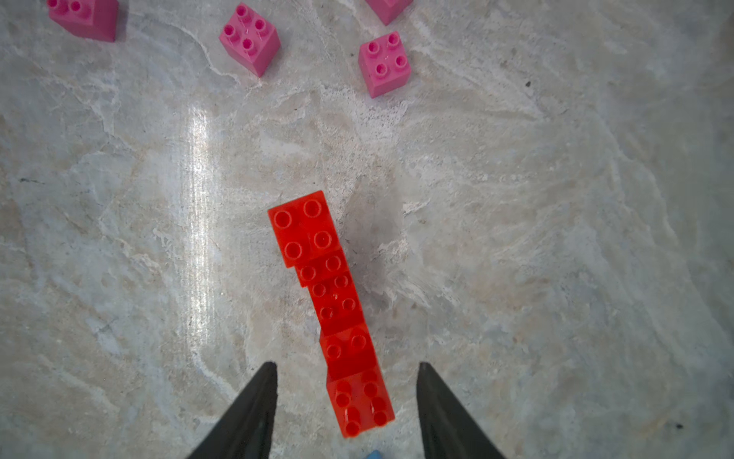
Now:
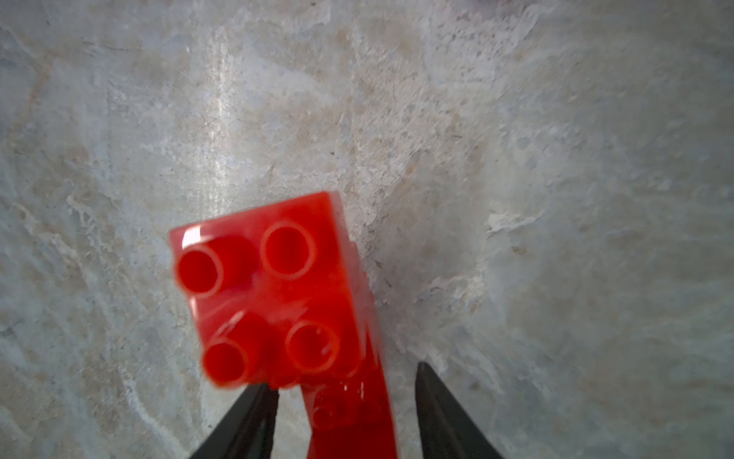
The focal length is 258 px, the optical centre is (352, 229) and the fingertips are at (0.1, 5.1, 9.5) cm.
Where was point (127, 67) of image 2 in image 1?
[193, 150]
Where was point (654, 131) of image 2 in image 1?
[473, 152]
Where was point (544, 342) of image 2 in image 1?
[446, 272]
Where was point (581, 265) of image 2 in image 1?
[455, 224]
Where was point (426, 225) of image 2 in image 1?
[370, 215]
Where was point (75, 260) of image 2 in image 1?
[157, 269]
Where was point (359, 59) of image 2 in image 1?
[322, 133]
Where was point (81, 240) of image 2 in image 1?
[162, 255]
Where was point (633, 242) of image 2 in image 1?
[478, 208]
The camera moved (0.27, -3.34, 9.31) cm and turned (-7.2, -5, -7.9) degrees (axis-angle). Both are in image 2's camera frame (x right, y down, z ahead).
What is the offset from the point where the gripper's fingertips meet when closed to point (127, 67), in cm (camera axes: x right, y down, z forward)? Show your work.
Match in image 1: (193, 150)
Lens distortion: small
Without the rotation = (193, 150) rotated by (7.2, 5, 7.9) degrees = (230, 98)
Parallax in x = 230 − 127 = 103 px
Pixels from centre = 230 − 352 = -122 px
Depth = (focal length × move right − pixels from centre × move ahead) ÷ parallax = (258 × 0.27 − (-122) × 9.31) ÷ 103 = (69.66 − (-1135.82)) ÷ 103 = 1205.48 ÷ 103 = 11.7 cm
Right of the camera ≈ -10.2 cm
Down from the camera ≈ -6.9 cm
Offset = (right, down, depth) − fingertips = (-10.2, -6.9, 11.7) − (0.1, 5.1, 9.5) = (-10.3, -12.0, 2.2) cm
Is that point where the fingertips would close? no
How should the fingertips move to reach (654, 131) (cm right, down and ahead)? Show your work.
Match in image 1: (473, 152)
Lens distortion: small
Without the rotation = (473, 152) rotated by (7.2, 5, 7.9) degrees = (521, 131)
Parallax in x = 521 − 654 = -133 px
Pixels from centre = 521 − 352 = 169 px
Depth = (focal length × move right − pixels from centre × move ahead) ÷ parallax = (258 × 0.27 − 169 × 9.31) ÷ (-133) = (69.66 − 1573.39) ÷ (-133) = -1503.73 ÷ (-133) = 11.3 cm
Right of the camera ≈ 13.3 cm
Down from the camera ≈ -4.0 cm
Offset = (right, down, depth) − fingertips = (13.3, -4.0, 11.3) − (0.1, 5.1, 9.5) = (13.2, -9.1, 1.8) cm
Is that point where the fingertips would close? no
